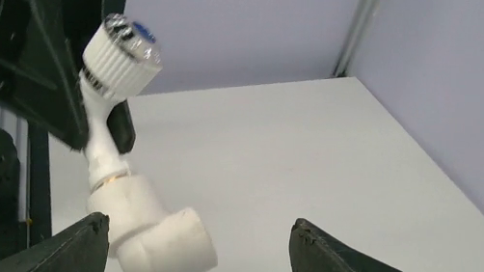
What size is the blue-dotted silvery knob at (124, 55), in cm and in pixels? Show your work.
Physical size: about 4.3 cm
Edge pixels: (98, 91), (146, 27)
Size in pixels = sqrt((146 - 98)^2 + (91 - 27)^2) = 80 px
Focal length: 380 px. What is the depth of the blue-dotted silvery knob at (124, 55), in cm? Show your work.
Depth = focal length * physical size / size in pixels = 380 * 4.3 / 80 = 20.4 cm
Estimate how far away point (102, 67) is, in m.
0.192
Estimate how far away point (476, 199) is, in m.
0.649
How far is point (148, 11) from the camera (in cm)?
70.9
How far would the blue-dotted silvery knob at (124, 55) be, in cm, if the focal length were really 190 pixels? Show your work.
Depth = focal length * physical size / size in pixels = 190 * 4.3 / 80 = 10.2 cm
